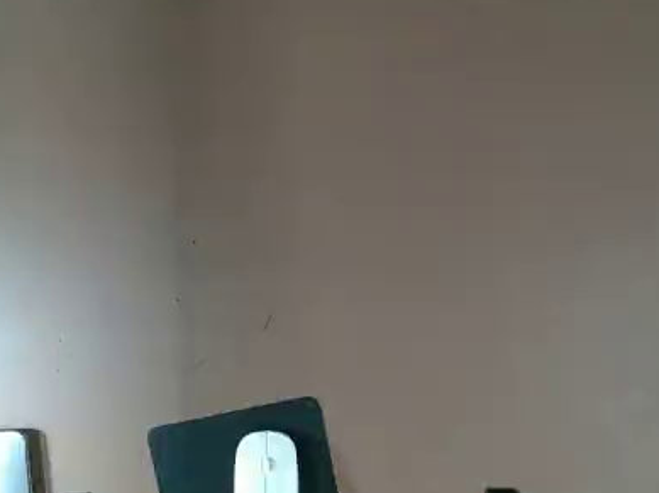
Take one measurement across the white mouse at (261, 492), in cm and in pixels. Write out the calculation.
Physical size ≈ 5.8 cm
Edges: (234, 492), (299, 492)
Apparent size = 299 - 234 = 65 px
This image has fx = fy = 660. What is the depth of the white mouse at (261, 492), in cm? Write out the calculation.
Distance = focal length * physical size / apparent size = 660 * 5.8 / 65 = 58.9 cm
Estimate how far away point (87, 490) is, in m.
0.610
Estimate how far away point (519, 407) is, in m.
0.606
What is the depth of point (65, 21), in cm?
58.8
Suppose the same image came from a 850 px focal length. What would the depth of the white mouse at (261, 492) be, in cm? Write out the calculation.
Distance = focal length * physical size / apparent size = 850 * 5.8 / 65 = 75.8 cm
